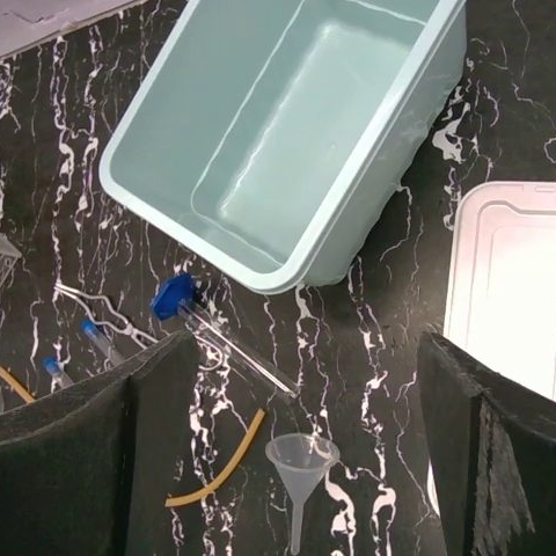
Looking down the gripper's axis, the fingertips are behind the teal tub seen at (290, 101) by 40.4 centimeters.
The arm's lateral step to align the jaws with the teal tub is 2.9 centimeters left.
